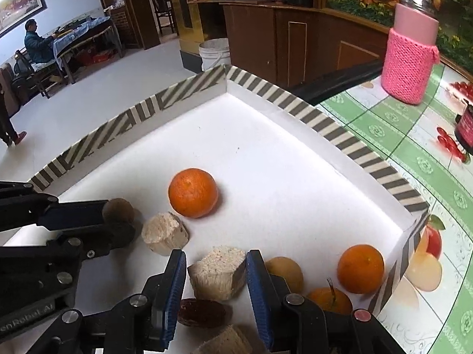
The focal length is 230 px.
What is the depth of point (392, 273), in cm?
9.9
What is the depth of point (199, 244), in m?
0.15
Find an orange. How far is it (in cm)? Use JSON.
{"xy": [192, 189], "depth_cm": 14.1}
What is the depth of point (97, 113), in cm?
183.3
